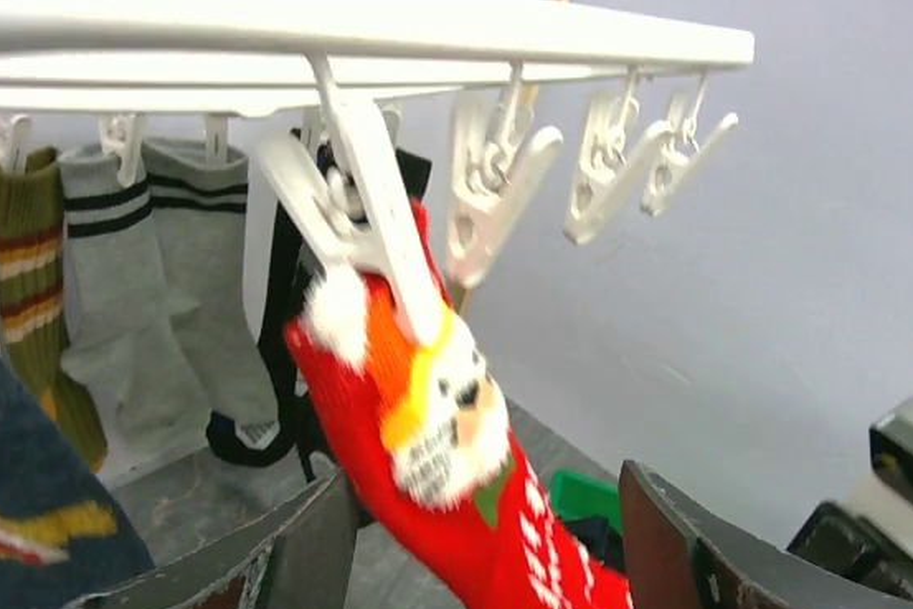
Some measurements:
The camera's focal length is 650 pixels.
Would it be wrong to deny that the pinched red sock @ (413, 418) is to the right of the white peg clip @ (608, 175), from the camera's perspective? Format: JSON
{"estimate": "no"}
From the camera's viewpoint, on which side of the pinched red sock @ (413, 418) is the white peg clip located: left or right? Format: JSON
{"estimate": "right"}
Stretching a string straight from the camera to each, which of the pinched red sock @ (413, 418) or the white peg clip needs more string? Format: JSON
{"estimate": "the white peg clip"}
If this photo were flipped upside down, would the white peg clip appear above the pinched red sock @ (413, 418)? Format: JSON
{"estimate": "no"}
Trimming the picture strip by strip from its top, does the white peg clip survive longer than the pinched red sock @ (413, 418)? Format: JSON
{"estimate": "no"}
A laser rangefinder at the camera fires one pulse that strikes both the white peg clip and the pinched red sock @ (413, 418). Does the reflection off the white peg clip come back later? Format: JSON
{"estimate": "yes"}
